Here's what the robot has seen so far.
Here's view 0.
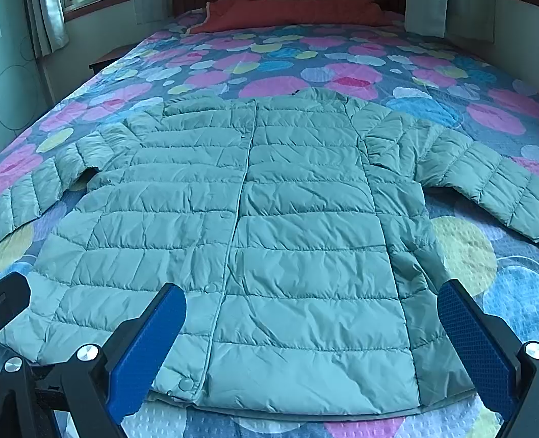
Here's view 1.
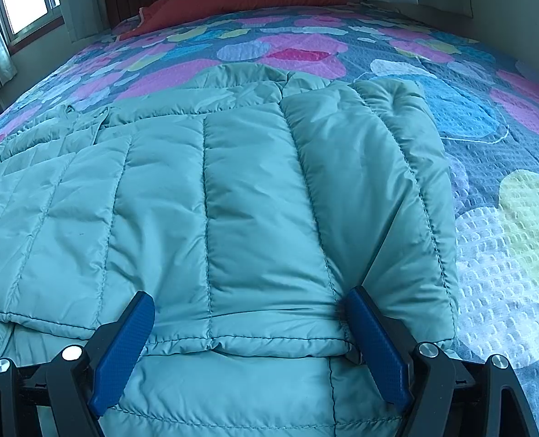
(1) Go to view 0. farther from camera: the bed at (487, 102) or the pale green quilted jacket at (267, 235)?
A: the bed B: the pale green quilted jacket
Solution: A
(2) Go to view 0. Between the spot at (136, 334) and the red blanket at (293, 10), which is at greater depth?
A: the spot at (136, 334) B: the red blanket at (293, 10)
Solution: B
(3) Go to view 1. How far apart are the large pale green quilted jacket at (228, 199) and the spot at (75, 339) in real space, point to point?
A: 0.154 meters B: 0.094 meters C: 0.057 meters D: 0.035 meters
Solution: B
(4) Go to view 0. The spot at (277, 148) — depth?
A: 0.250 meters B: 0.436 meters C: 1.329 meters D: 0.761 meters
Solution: B
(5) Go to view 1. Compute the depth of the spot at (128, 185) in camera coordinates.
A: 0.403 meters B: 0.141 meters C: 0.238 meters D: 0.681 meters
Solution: B
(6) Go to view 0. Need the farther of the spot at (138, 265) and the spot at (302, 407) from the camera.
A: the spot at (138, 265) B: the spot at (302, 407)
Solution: A
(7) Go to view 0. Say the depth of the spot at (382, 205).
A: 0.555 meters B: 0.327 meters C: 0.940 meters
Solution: B
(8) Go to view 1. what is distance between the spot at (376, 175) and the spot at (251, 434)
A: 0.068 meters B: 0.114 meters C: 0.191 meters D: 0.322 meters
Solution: B
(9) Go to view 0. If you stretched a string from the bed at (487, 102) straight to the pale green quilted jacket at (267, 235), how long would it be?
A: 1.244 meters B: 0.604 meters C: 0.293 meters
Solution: B
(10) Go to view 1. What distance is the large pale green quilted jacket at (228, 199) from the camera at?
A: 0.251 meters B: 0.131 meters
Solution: B
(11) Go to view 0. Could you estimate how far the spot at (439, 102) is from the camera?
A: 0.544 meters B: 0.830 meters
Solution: A
